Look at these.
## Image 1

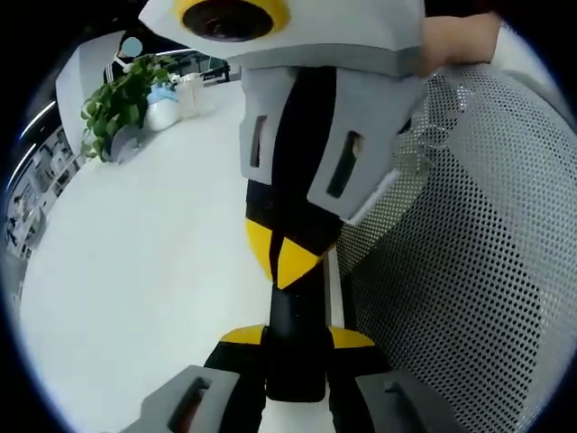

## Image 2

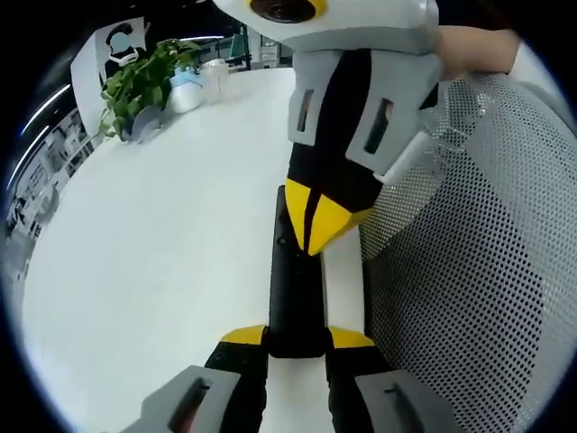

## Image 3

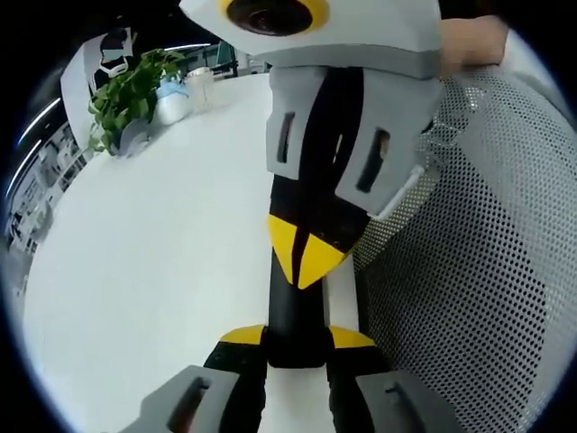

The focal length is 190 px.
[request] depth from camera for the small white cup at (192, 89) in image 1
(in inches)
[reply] Depth: 13.8 inches.
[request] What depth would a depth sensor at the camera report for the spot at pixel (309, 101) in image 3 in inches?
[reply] That's 3.1 inches.
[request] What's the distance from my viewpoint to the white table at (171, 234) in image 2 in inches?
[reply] About 6.7 inches.
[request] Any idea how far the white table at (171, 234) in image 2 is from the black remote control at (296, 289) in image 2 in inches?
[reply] Somewhere around 5.7 inches.
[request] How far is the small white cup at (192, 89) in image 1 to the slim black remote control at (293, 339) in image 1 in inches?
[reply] Just about 22.8 inches.
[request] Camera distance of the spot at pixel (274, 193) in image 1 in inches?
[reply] Depth: 3.9 inches.
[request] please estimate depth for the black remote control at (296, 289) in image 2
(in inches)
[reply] I'd estimate 4.8 inches.
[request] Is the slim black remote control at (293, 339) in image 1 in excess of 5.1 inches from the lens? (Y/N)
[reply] N
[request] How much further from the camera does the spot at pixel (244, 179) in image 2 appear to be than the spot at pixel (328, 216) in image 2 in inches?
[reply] The spot at pixel (244, 179) in image 2 sits 4.3 inches further back.
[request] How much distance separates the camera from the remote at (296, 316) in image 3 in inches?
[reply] I'd say 4.6 inches.
